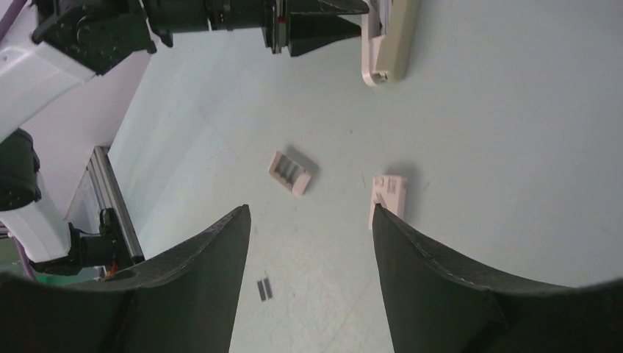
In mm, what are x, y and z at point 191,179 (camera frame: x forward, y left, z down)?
(538, 209, 4)

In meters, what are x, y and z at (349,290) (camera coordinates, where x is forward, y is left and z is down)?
(0.336, -0.037, 0.121)

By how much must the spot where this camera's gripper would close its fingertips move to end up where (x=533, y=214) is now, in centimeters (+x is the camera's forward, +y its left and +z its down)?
(9.6, -17.4, 1.3)

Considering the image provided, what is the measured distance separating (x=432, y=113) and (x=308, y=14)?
159 millimetres

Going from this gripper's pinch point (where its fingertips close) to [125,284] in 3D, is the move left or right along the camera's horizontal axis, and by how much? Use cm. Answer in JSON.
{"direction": "left", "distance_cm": 3.5}

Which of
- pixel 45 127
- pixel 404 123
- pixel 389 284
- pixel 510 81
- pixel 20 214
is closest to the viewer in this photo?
pixel 389 284

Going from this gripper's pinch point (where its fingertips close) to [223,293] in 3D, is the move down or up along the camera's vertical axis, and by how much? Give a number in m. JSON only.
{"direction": "down", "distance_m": 0.022}

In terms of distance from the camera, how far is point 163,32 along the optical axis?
12.00 inches

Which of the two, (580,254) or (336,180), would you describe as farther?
(336,180)

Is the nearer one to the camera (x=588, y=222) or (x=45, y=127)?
(x=588, y=222)

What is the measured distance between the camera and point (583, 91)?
0.769 feet

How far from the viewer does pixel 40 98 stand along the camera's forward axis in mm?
302

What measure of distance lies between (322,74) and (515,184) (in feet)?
0.794

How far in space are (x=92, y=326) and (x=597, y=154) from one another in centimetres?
30.0

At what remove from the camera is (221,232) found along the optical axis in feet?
0.351

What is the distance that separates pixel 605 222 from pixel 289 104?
1.096 feet

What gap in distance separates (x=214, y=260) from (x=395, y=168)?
0.830 ft

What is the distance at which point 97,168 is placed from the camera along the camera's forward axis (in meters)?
0.796

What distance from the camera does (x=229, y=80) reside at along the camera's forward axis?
501mm

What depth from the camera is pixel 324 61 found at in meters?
0.389

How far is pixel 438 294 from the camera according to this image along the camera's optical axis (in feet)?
0.241

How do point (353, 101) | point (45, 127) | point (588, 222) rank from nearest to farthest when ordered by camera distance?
point (588, 222) → point (353, 101) → point (45, 127)

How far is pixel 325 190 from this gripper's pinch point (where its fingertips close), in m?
0.219

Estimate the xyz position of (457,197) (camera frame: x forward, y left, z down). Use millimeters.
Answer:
(281, -127, 18)

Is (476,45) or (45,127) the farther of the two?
(45,127)

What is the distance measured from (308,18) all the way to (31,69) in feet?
0.844

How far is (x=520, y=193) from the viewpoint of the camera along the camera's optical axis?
0.252 meters
